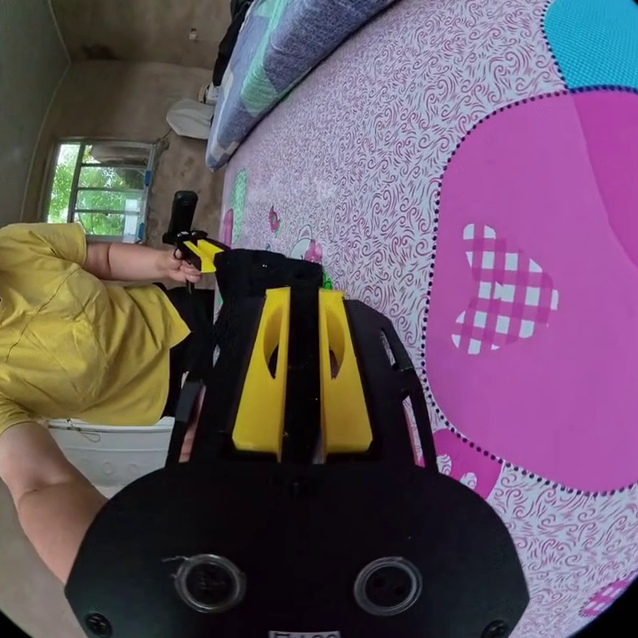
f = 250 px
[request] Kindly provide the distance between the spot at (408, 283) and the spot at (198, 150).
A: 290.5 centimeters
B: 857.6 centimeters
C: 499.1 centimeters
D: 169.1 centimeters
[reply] A
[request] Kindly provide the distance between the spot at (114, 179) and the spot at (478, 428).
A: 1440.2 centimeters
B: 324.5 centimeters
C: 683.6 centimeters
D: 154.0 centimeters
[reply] B
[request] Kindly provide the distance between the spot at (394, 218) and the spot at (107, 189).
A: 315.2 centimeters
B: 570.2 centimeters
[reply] A
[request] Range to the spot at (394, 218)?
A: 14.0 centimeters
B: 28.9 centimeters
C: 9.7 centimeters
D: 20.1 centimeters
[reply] A
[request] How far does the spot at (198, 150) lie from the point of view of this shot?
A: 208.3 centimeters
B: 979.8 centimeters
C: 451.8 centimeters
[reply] A
